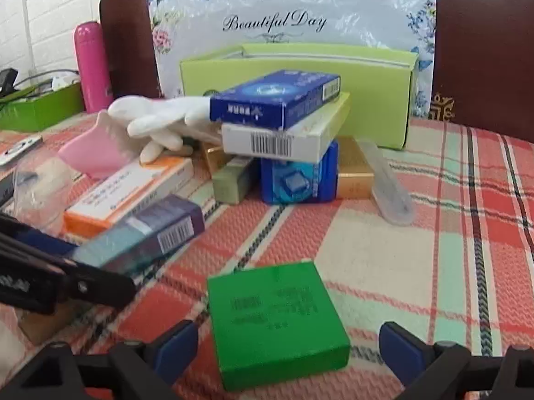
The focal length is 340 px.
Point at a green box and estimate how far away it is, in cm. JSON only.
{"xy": [277, 316], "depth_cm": 15.2}
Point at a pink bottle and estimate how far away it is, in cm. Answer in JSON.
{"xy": [90, 66], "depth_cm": 53.9}
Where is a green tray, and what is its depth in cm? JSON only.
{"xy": [40, 105], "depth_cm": 50.3}
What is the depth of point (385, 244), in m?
0.23
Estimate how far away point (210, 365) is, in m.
0.16
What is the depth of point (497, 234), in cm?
23.5
